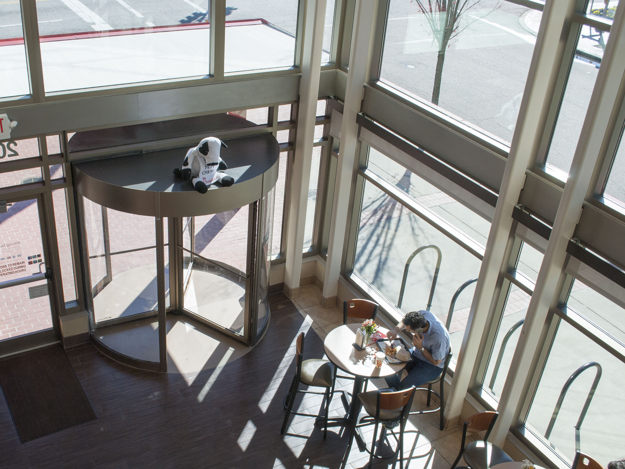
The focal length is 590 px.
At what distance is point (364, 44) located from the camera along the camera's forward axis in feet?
24.3

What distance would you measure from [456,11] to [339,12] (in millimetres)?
2115

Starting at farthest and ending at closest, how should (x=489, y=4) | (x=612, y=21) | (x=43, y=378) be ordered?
(x=43, y=378) > (x=489, y=4) > (x=612, y=21)

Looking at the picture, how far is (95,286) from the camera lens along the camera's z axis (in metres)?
7.57

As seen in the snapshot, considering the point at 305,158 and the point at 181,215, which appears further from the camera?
the point at 305,158

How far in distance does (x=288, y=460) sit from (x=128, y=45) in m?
4.97

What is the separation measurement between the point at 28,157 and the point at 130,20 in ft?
6.30

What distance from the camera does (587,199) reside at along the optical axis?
527cm

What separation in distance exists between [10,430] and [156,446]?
5.40ft

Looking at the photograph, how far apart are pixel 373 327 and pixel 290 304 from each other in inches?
104

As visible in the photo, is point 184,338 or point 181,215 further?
point 184,338

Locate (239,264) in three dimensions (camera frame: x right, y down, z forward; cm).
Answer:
(-97, 39, 787)

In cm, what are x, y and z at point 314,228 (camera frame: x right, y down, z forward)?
(3, -10, 937)

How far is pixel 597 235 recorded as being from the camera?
204 inches

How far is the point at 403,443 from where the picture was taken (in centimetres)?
680

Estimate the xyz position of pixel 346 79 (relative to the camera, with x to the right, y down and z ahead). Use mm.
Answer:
(461, -2115, 8083)

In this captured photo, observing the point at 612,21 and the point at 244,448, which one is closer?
the point at 612,21

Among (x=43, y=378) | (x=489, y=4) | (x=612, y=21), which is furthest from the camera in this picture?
(x=43, y=378)

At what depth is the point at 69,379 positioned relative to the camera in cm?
729

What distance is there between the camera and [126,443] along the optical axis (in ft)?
21.2

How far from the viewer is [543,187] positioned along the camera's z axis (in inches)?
219

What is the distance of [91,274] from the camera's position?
751 centimetres

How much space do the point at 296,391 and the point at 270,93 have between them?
12.4 feet
